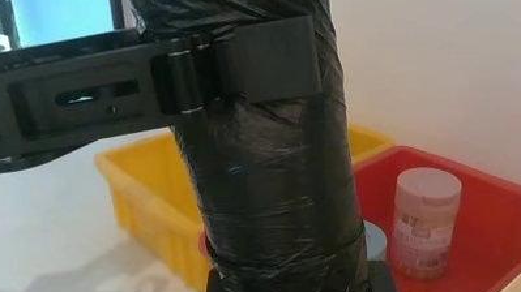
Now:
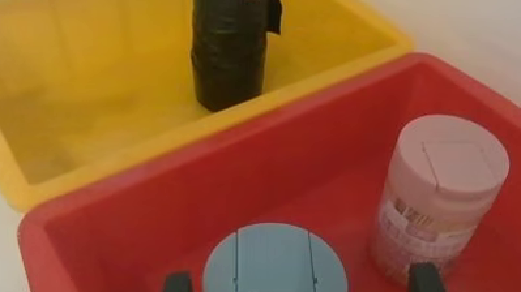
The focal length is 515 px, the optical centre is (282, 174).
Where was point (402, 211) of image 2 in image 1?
[407, 222]
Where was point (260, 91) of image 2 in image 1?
hidden
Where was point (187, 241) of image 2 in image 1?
hidden
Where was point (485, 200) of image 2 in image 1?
[453, 203]
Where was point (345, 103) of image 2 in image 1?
[361, 175]
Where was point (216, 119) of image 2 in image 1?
hidden
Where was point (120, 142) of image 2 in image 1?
hidden
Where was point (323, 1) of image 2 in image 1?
hidden
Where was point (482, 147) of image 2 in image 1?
[445, 178]
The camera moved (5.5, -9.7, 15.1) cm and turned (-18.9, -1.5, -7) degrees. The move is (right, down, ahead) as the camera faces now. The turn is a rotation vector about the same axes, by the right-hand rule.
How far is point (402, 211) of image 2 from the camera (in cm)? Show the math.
Same point in image 1: (407, 222)
Lens distortion: small
Without the rotation = (407, 222) rotated by (18.9, 1.5, 7) degrees = (428, 66)
Parallax in y = 66 - 211 = -145 px
Pixels from centre = 66 - 174 = -108 px
Depth = (focal length · move down - pixels from centre · move ahead) / parallax = (515 · (-9.7) - (-108) · 15.1) / (-145) = (-4995.5 - (-1630.8)) / (-145) = -3364.7 / (-145) = 23.2 cm
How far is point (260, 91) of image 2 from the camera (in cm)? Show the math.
Same point in image 1: hidden, so can't triangulate
Depth by eye ≈ 34.9 cm
